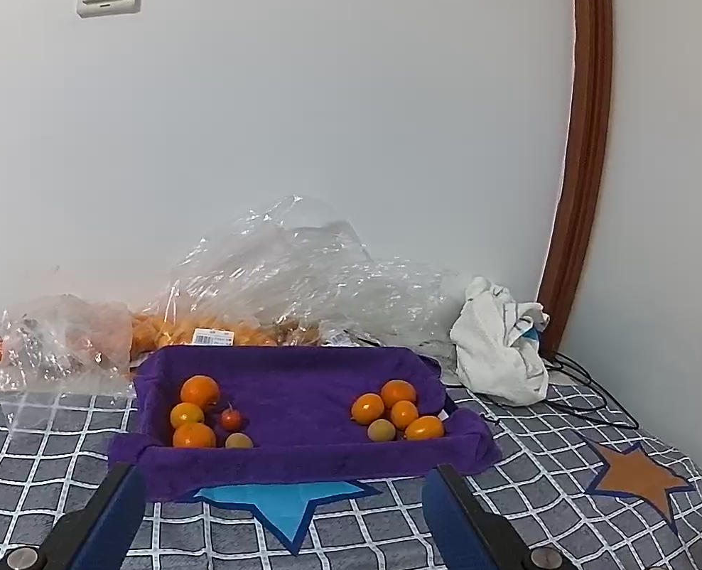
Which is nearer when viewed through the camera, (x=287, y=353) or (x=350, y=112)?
(x=287, y=353)

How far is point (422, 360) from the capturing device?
578mm

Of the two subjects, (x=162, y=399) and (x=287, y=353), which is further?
(x=287, y=353)

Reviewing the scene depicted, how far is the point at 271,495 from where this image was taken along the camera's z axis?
0.34m

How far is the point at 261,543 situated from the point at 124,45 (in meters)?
0.62

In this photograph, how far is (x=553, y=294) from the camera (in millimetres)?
815

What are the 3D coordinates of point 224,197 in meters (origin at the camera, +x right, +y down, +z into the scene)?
(-0.178, -0.131, 0.608)

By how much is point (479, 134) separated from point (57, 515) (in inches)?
30.47

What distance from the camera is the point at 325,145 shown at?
629mm

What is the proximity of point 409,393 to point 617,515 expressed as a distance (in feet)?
0.93

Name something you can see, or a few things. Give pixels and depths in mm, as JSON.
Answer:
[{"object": "bunched white cloth", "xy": [500, 344], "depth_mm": 568}, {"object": "tray", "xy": [292, 464], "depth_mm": 357}]

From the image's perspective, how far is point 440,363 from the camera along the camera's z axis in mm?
641

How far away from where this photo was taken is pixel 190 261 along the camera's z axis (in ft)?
1.98

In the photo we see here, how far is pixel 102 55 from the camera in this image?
479 millimetres

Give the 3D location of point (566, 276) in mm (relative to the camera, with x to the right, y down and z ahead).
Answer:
(431, -30, 799)

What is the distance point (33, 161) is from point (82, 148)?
0.263ft

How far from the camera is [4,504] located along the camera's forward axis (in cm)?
24.8

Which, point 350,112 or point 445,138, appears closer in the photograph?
point 350,112
